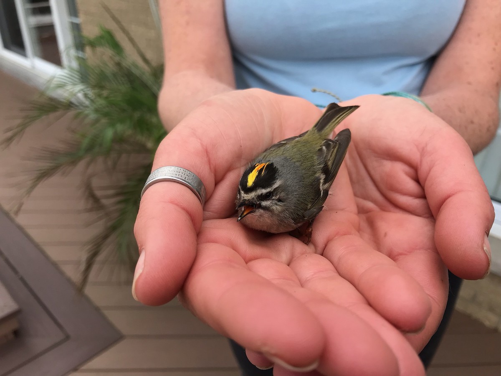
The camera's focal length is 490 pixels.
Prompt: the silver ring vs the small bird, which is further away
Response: small bird

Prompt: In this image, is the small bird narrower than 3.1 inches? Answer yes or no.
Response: Yes.

